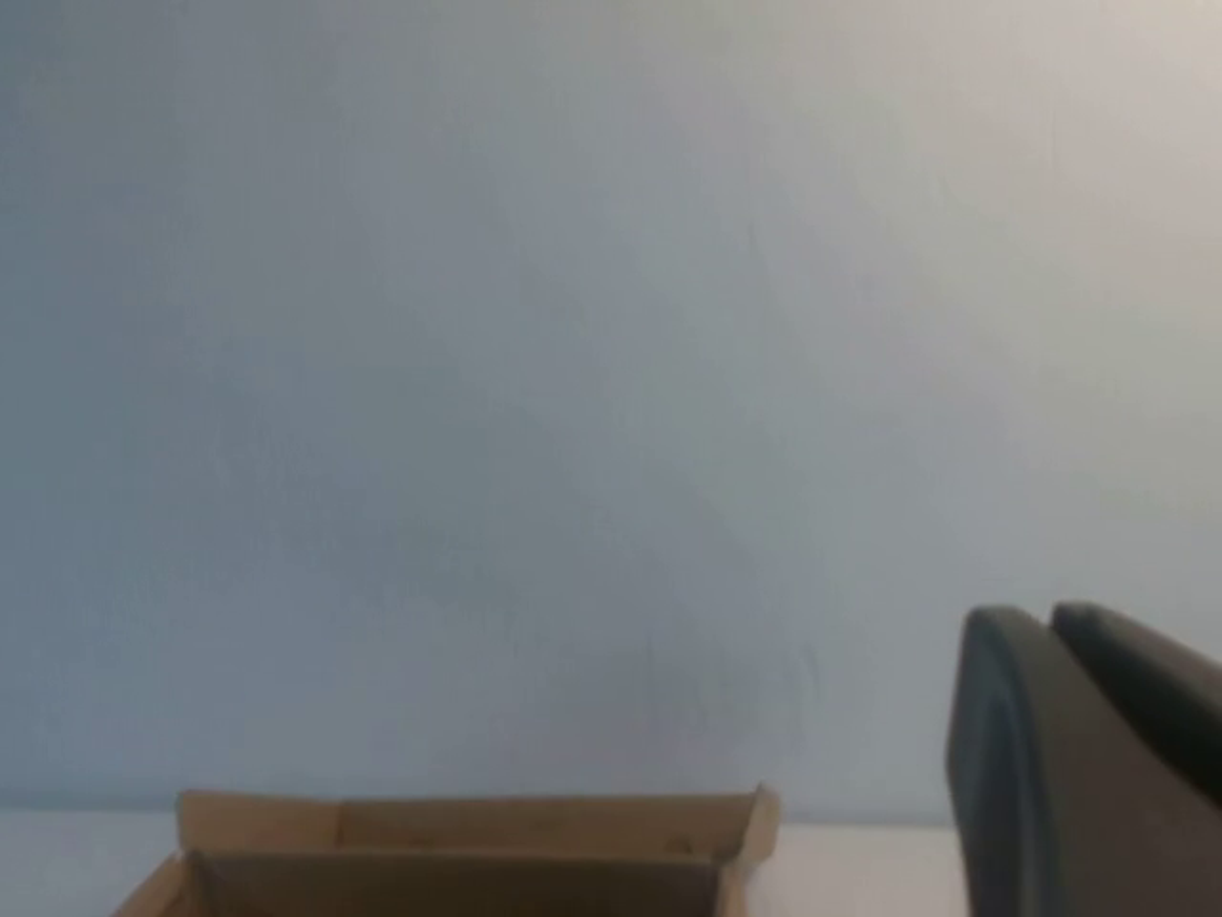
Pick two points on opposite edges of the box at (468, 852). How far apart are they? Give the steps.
Physical span ≈ 37.4 cm
Edges: (180, 852), (770, 852)
Span in the image = 770 − 180 = 590 px
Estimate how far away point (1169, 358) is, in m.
0.69
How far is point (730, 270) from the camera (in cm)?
72.0
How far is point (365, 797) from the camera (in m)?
0.91
